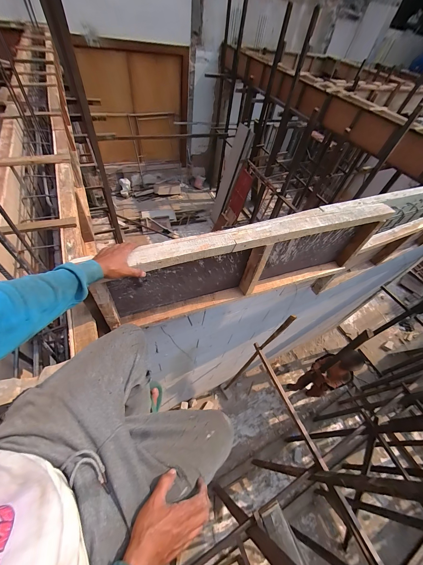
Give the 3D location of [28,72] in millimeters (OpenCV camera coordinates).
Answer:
(-1269, -1447, 1513)

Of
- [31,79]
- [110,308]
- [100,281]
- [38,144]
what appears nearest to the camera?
[100,281]

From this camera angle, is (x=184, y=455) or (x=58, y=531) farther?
(x=184, y=455)

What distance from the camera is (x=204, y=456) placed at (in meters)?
0.449

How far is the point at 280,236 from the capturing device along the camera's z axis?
739 millimetres

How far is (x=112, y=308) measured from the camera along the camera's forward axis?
27.17 inches

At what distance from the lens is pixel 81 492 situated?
36.7 cm

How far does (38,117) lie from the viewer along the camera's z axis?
131.0 cm

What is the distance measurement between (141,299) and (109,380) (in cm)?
32.7

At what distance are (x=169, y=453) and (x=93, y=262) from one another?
1.437 feet

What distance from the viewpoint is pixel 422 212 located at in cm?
156.8

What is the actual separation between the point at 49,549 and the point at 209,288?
0.748m

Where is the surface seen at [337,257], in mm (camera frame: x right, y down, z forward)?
(645, -126, 1124)

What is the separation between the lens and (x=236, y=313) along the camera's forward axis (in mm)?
1423

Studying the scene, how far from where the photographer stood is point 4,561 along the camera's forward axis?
232 millimetres

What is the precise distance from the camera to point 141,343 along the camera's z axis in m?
0.605

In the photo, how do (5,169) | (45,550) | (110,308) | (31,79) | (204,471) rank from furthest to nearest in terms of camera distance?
(31,79), (5,169), (110,308), (204,471), (45,550)

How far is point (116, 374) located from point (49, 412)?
0.137 m

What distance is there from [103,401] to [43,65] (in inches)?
88.12

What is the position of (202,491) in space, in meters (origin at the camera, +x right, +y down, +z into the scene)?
(-0.016, 0.384, 0.402)

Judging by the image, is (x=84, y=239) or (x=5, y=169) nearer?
(x=5, y=169)

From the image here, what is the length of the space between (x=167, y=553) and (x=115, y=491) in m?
0.124

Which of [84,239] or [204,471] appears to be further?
[84,239]
